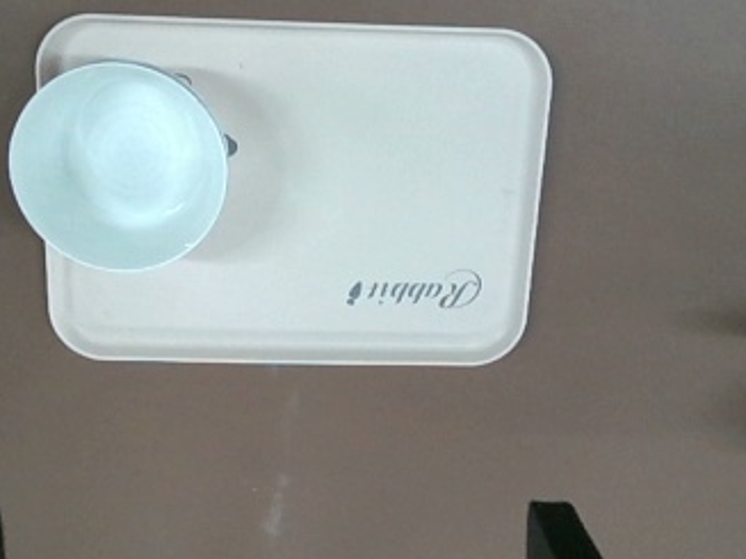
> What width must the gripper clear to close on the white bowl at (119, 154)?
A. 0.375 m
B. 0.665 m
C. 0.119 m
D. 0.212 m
C
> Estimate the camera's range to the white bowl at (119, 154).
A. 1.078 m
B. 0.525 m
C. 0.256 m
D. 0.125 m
B
